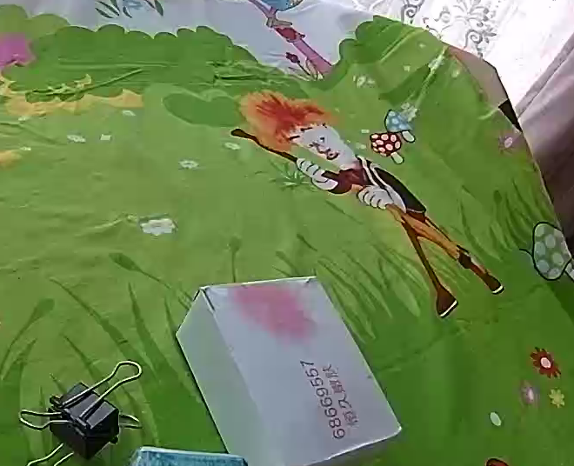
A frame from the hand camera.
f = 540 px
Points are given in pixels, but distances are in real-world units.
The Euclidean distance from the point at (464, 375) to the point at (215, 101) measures 28.8 centimeters.
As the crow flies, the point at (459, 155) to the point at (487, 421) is 27.6 centimeters.
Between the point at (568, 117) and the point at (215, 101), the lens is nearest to the point at (215, 101).
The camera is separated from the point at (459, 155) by 49.8 centimeters.
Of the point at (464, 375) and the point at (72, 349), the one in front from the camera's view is the point at (72, 349).
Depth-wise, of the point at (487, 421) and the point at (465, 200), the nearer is the point at (487, 421).
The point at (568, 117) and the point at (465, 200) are 71.7 centimeters apart.
